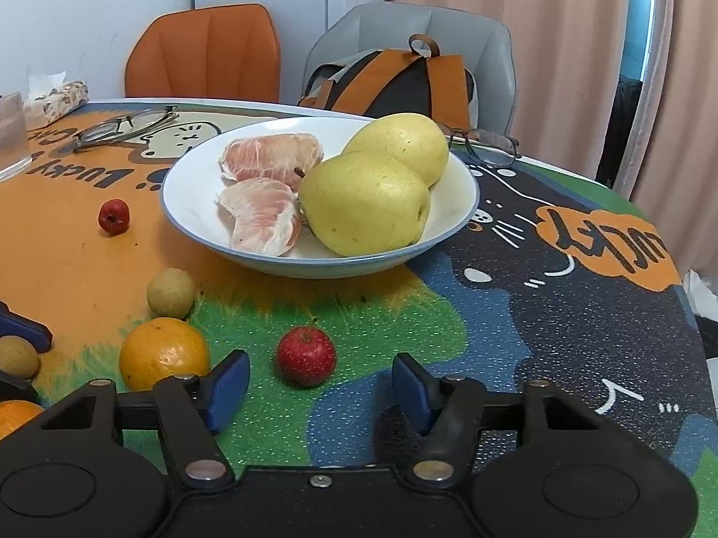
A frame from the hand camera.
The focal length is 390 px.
Input: Suppose a sheet of paper hides the photo's left half. Would most of the tissue pack be hidden?
Output: yes
Input: Sorting objects by depth in ascending order, with depth measured from the camera, which comes last, the small red fruit @ (307, 355) or the tissue pack?
Output: the tissue pack
Input: Which of the small red fruit @ (307, 355) or the tissue pack would a ball rolled straight from the camera at constant speed hit first, if aimed at each in turn?
Output: the small red fruit
Input: Once the photo is flipped top to bottom, which side of the frame holds the tissue pack, left or right?
Output: left
